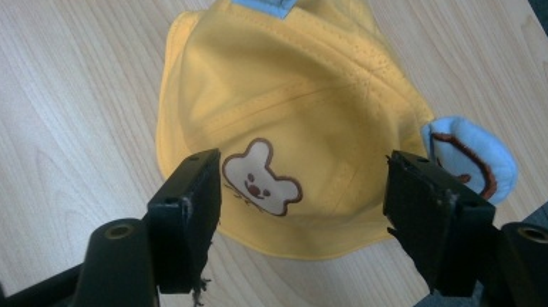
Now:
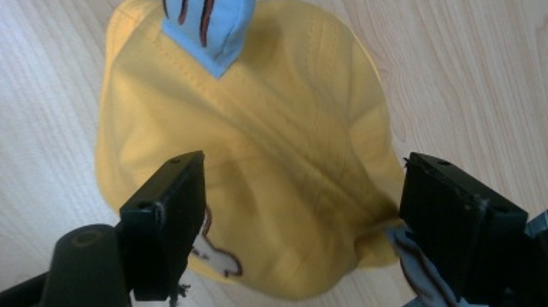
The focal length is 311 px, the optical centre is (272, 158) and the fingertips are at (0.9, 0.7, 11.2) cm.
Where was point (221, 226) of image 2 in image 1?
[281, 159]
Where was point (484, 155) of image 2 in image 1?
[496, 134]
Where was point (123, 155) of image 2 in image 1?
[193, 113]
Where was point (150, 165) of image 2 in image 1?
[217, 112]
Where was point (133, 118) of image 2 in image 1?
[202, 81]
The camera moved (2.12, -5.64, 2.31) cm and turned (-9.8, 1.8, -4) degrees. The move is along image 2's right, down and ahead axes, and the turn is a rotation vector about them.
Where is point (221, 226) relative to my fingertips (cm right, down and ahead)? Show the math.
In image 1: (281, 159)
Lens distortion: small
With the camera's turn undone = (281, 159) rotated by (9.8, -1.8, 4) degrees = (273, 106)
Parallax in y = 106 - 226 = -120 px
Pixels from centre = 106 - 158 = -52 px
Depth = (focal length * move down - pixels from centre * move ahead) / parallax = (311 * (-5.64) - (-52) * 2.31) / (-120) = (-1754.04 - (-120.12)) / (-120) = -1633.92 / (-120) = 13.6 cm
Right of the camera = (x - centre x) * depth / focal length = (221 - 272) * 13.6 / 311 = -2.2 cm
Down from the camera = (y - centre y) * depth / focal length = (226 - 158) * 13.6 / 311 = 3.0 cm
From the fingertips = (right, down, depth) - fingertips = (-2.2, 3.0, 13.6) - (0.9, 0.7, 11.2) = (-3.1, 2.3, 2.4) cm
Between the fingers? no
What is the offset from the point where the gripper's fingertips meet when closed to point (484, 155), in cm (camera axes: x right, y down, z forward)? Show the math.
In image 1: (496, 134)
Lens distortion: small
With the camera's turn undone = (496, 134) rotated by (9.8, -1.8, 4) degrees = (490, 96)
Parallax in y = 96 - 155 = -59 px
Pixels from centre = 96 - 158 = -62 px
Depth = (focal length * move down - pixels from centre * move ahead) / parallax = (311 * (-5.64) - (-62) * 2.31) / (-59) = (-1754.04 - (-143.22)) / (-59) = -1610.82 / (-59) = 27.3 cm
Right of the camera ~ 18.8 cm
Down from the camera ~ -0.3 cm
From the fingertips = (right, down, depth) - fingertips = (18.8, -0.3, 27.3) - (0.9, 0.7, 11.2) = (17.9, -1.0, 16.1) cm
Between the fingers? no
